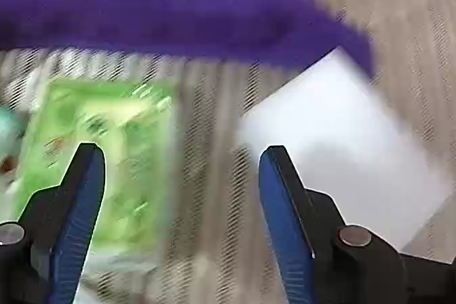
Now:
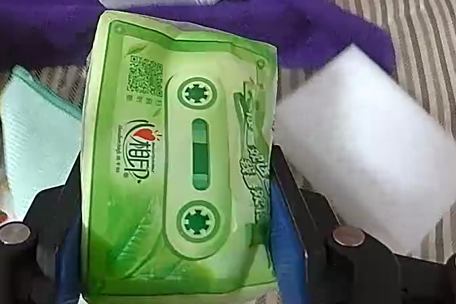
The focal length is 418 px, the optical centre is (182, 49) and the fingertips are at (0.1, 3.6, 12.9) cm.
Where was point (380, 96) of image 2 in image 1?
[359, 102]
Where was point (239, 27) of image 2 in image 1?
[217, 20]
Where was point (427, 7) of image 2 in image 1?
[413, 12]
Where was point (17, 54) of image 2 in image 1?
out of view
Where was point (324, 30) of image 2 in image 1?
[304, 29]
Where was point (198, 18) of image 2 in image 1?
[175, 9]
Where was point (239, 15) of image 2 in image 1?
[218, 8]
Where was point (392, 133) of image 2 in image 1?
[369, 141]
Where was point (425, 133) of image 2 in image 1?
[402, 144]
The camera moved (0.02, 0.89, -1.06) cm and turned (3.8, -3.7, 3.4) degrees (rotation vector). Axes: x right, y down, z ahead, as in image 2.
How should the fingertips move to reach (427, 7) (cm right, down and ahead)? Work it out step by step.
In image 1: (413, 12)
Lens distortion: too large to triangulate
Estimated depth ~ 22.1 cm
Right of the camera ~ 14.9 cm
Down from the camera ~ -2.5 cm
Offset = (right, down, depth) - fingertips = (14.9, -2.5, 22.1) - (0.1, 3.6, 12.9) = (14.8, -6.1, 9.2) cm
Is that point where the fingertips would close? no
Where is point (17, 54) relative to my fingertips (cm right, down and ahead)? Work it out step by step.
In image 1: out of view, so can't triangulate
Estimated depth ~ 21.3 cm
Right of the camera ~ -8.9 cm
Down from the camera ~ 0.3 cm
Offset = (right, down, depth) - fingertips = (-8.9, 0.3, 21.3) - (0.1, 3.6, 12.9) = (-9.0, -3.3, 8.4) cm
Is that point where the fingertips would close? no
